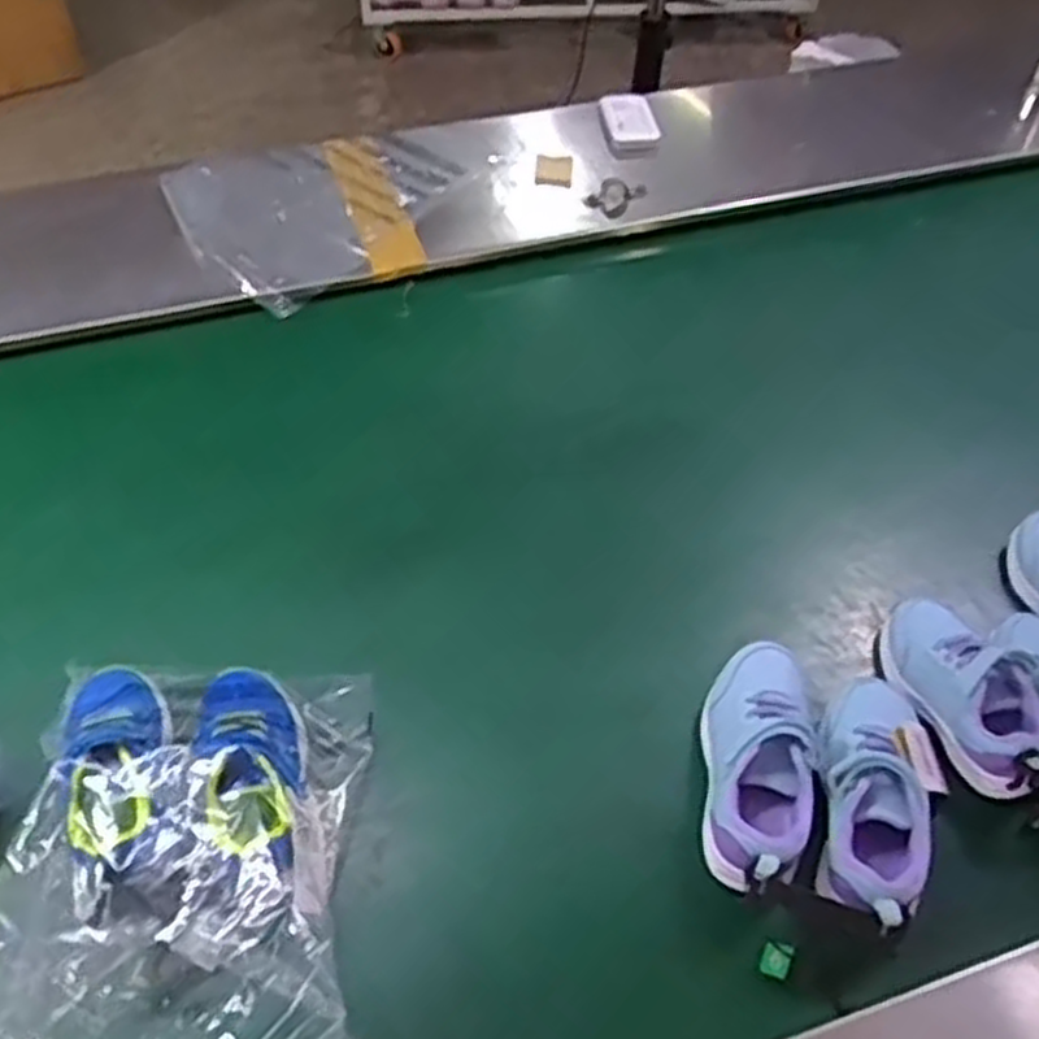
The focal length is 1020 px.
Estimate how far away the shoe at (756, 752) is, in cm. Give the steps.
Opposite edges: (753, 643), (761, 887)
Actual size across the line of sight ≈ 18.1 cm
Size in the image = sqrt((761 - 753)^2 + (887 - 643)^2) = 244 px
Distance from the camera = focal length * actual size / size in the image = 1020 * 18.1 / 244 = 75.7 cm
